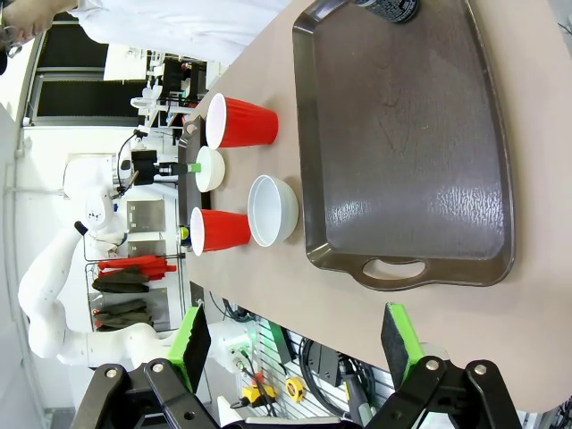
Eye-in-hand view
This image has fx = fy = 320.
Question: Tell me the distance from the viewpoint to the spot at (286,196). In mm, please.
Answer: 471 millimeters

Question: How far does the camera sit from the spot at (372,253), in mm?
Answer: 374 millimeters

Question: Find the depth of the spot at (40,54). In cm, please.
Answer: 307 centimeters

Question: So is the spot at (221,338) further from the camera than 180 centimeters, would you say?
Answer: no

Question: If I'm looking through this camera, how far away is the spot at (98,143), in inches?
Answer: 142 inches

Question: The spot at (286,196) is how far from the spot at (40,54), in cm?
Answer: 479 centimeters

